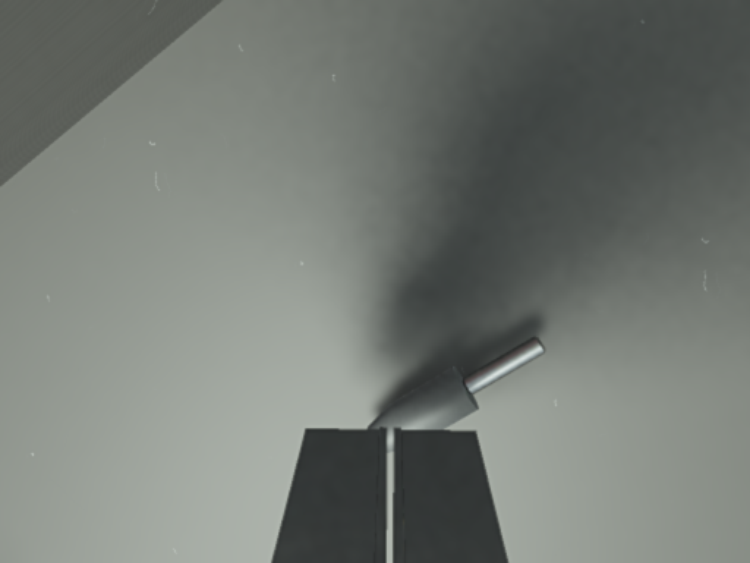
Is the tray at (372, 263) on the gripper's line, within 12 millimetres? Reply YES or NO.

NO

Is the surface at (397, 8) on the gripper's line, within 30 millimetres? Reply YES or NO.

NO

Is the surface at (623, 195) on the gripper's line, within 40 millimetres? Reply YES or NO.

NO

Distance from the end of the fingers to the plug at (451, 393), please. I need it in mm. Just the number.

24

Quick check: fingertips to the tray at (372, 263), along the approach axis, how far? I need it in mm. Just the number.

37

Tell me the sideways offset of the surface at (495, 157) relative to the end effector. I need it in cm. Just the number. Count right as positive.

2.1

